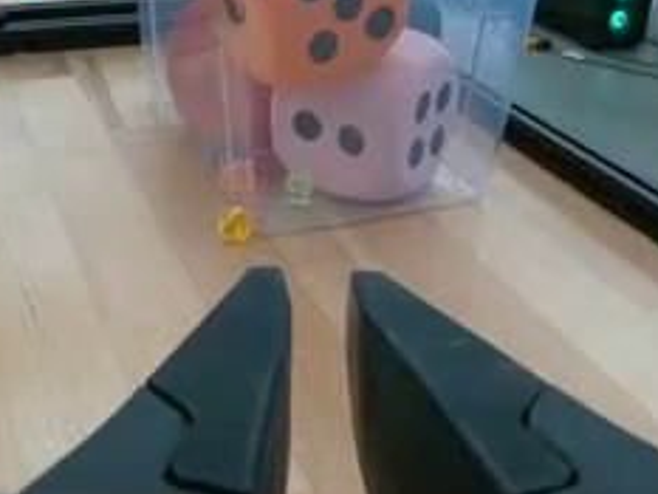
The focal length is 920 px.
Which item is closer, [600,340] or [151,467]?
[151,467]

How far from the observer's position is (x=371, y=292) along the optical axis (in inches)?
3.96

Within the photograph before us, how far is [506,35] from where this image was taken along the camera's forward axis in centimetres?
45.9

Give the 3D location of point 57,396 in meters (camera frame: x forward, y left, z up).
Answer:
(0.349, 0.104, -0.057)

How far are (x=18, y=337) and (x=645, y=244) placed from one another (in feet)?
1.04

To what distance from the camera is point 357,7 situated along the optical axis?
41.1cm

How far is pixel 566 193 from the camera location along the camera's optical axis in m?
0.54

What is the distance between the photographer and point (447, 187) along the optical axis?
1.667ft

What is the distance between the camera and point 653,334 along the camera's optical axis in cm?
42.1

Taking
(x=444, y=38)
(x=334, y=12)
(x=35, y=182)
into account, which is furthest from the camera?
(x=35, y=182)

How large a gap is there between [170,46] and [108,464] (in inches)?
19.91

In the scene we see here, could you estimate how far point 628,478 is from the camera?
0.07m

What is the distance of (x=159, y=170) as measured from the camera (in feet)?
1.72

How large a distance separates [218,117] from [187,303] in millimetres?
126

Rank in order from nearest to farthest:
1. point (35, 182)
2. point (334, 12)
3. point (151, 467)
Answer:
point (151, 467), point (334, 12), point (35, 182)

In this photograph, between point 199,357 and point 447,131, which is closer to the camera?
point 199,357

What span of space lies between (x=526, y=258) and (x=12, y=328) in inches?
9.79

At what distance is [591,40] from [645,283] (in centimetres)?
308.2

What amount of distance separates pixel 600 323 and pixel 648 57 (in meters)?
3.19

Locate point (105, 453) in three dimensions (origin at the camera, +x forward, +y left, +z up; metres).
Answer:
(0.064, 0.016, -0.014)

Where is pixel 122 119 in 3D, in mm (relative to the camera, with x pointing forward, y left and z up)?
(585, 136, 83)

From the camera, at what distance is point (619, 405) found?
37.6cm

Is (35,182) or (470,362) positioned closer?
(470,362)
